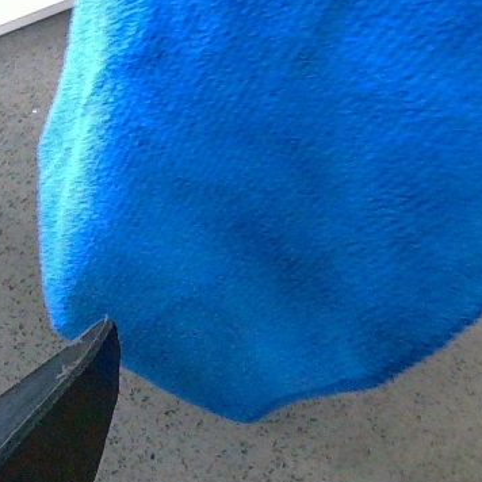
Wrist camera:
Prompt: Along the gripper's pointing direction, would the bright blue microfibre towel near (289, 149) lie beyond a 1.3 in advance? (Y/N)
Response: N

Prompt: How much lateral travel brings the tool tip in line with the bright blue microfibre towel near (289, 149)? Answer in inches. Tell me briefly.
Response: 0.3 in to the left.

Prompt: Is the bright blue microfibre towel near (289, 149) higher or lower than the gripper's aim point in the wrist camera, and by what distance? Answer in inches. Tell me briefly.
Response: You need 1.1 in up.

